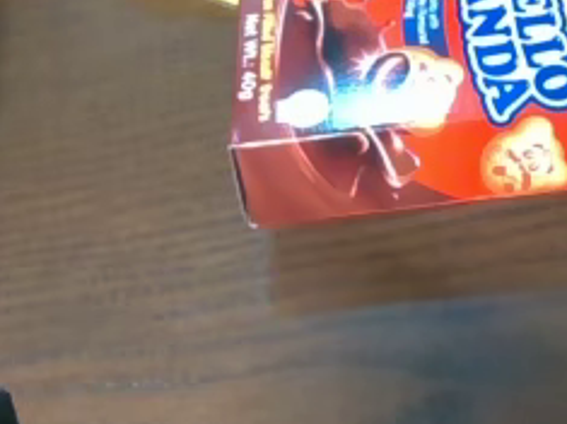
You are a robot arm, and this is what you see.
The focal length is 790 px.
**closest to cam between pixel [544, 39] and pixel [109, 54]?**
Pixel [544, 39]

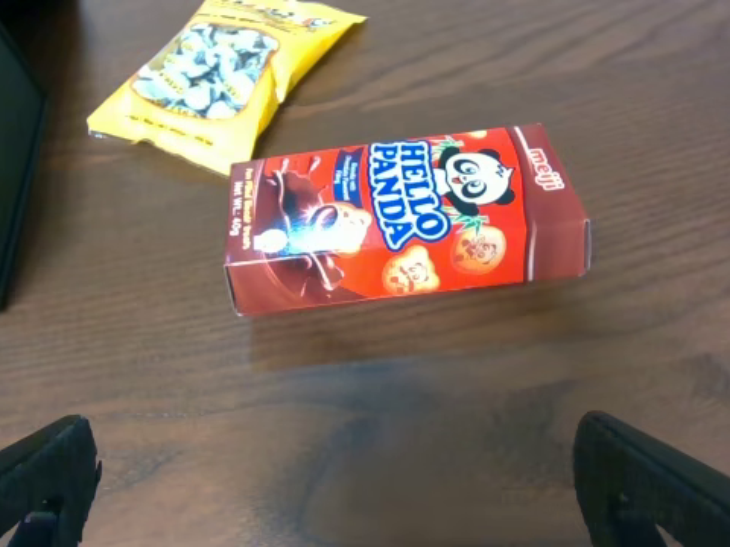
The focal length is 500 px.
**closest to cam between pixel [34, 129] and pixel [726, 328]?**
Pixel [726, 328]

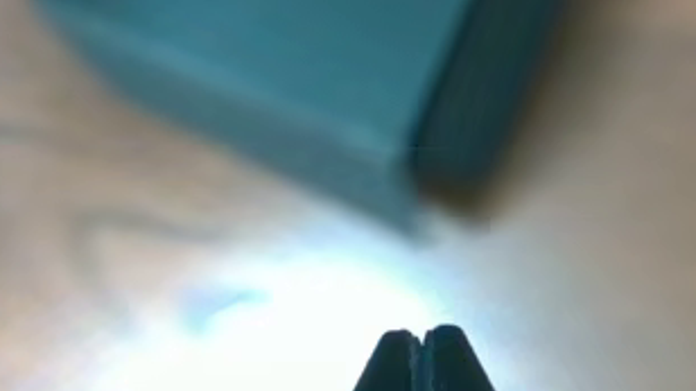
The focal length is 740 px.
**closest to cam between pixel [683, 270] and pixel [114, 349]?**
Pixel [683, 270]

